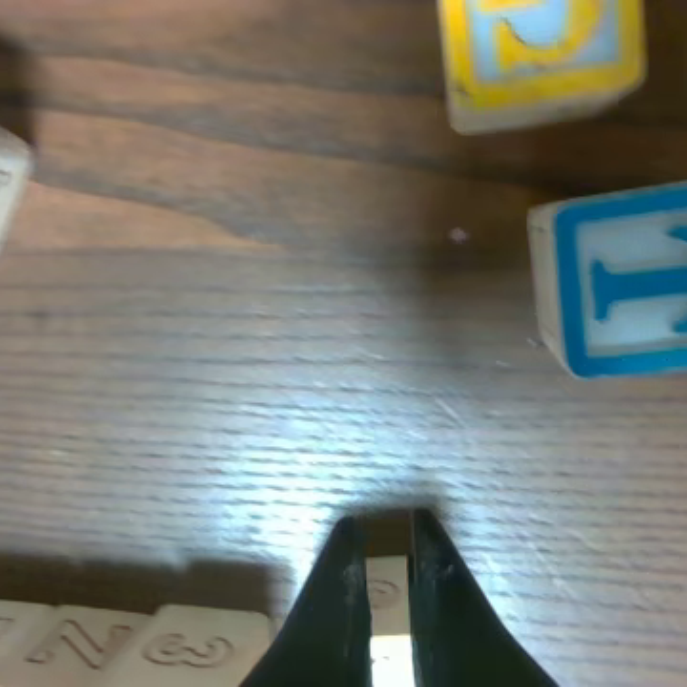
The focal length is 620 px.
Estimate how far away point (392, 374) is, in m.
0.142
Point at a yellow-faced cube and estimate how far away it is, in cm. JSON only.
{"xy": [546, 56], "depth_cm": 9.8}
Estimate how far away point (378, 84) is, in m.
0.131
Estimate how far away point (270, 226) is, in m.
0.140
